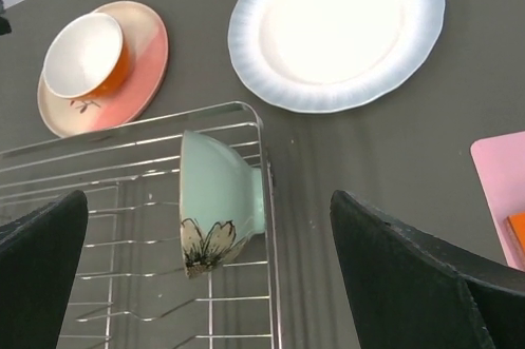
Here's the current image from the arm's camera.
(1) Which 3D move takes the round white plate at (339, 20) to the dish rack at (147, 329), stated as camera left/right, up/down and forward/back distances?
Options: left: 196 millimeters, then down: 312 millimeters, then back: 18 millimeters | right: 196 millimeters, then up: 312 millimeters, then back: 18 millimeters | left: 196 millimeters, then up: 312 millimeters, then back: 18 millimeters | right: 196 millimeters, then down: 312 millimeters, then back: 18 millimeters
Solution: left: 196 millimeters, then down: 312 millimeters, then back: 18 millimeters
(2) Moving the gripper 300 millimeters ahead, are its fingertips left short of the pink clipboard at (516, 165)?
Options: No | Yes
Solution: No
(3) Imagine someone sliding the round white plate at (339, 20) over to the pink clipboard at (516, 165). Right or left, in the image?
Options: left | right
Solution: right
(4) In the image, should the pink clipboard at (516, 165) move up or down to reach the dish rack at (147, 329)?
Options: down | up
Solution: down
